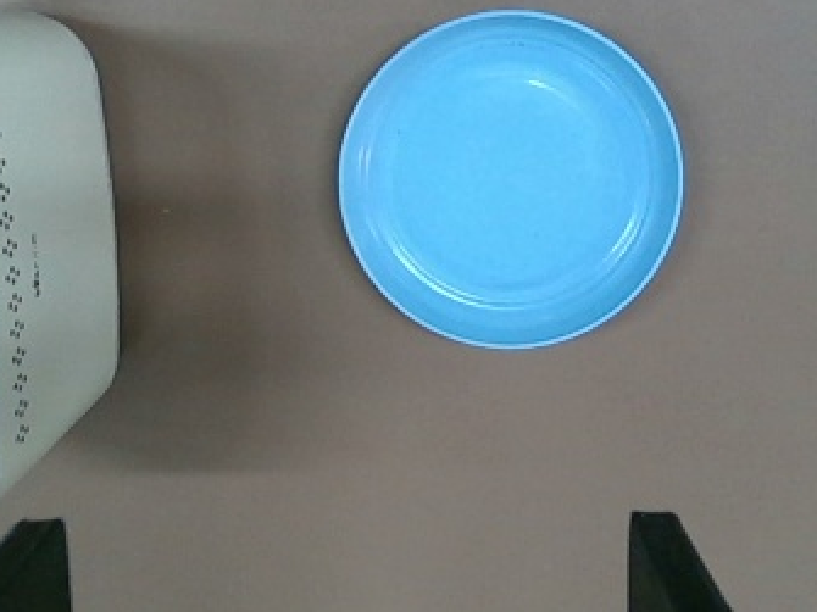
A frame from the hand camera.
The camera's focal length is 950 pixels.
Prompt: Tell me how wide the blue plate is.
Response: About 19.8 centimetres.

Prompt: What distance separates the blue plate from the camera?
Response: About 55.9 centimetres.

